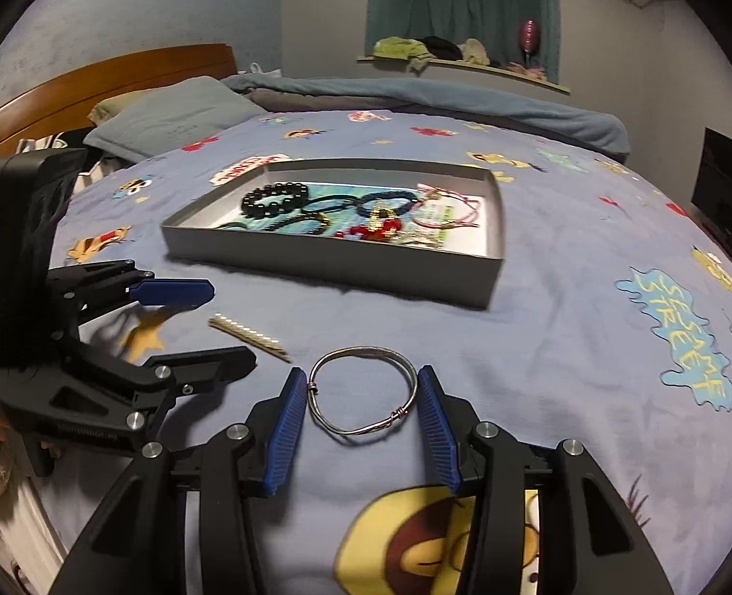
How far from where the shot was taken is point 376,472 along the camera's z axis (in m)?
0.101

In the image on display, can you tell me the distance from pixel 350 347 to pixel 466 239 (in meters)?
0.143

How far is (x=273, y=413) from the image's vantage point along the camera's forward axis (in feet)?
0.281

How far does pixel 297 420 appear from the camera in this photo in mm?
100

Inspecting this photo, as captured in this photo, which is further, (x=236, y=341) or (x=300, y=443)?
(x=236, y=341)

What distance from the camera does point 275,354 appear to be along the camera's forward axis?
0.147 metres

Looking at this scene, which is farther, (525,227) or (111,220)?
(111,220)

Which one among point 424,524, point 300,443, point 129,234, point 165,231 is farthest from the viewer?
point 129,234

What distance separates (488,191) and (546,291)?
0.150m

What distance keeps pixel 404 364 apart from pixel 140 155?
939 millimetres

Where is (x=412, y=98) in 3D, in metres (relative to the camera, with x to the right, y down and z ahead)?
(0.186, -0.778, 0.960)

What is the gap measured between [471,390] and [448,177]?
0.833ft

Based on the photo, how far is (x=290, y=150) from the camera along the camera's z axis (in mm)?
535

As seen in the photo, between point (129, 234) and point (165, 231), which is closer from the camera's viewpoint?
point (165, 231)

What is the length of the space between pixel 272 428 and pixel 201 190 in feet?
1.413

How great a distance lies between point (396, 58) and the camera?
64.14 inches

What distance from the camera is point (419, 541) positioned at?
3.10 inches

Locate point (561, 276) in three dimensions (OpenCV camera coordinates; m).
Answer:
(0.152, -0.017, 0.193)

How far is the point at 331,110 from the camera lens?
970 millimetres

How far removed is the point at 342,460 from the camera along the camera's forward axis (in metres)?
0.105

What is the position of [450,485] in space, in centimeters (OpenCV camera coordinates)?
(2.3, 5.1, 6.7)

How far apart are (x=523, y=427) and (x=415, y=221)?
0.653 feet

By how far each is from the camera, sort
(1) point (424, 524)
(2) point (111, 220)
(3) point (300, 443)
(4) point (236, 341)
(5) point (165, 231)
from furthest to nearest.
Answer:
(2) point (111, 220) > (5) point (165, 231) > (4) point (236, 341) > (3) point (300, 443) > (1) point (424, 524)
